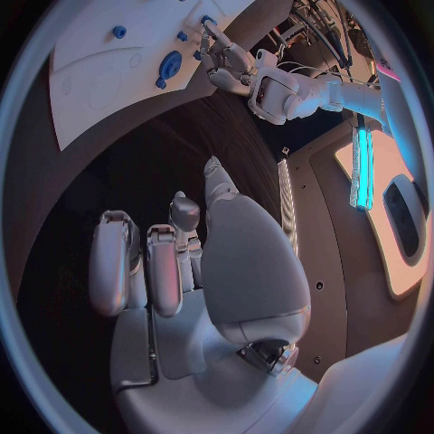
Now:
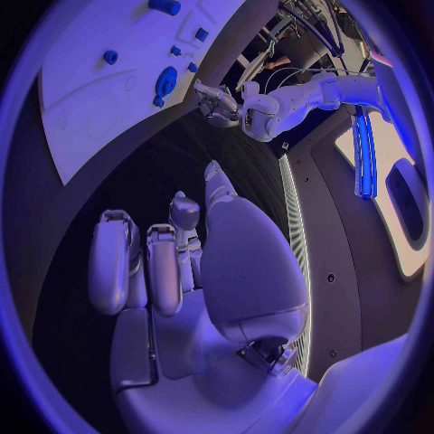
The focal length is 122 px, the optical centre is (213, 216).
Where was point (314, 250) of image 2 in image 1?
[305, 256]
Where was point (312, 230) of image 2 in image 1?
[304, 237]
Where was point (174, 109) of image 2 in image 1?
[176, 95]
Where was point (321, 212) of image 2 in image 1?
[315, 220]
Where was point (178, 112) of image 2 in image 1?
[180, 99]
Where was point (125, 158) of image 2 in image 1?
[123, 135]
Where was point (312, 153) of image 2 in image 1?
[311, 162]
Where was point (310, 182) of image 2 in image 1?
[307, 189]
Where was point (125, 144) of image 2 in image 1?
[124, 120]
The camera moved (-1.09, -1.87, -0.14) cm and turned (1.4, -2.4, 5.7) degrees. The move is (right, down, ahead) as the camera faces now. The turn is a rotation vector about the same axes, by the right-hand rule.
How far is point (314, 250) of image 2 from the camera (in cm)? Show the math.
Same point in image 1: (305, 256)
Lens distortion: too large to triangulate
Depth: about 120.1 cm
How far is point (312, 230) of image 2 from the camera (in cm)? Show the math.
Same point in image 1: (304, 237)
Lens distortion: too large to triangulate
Depth: about 134.8 cm
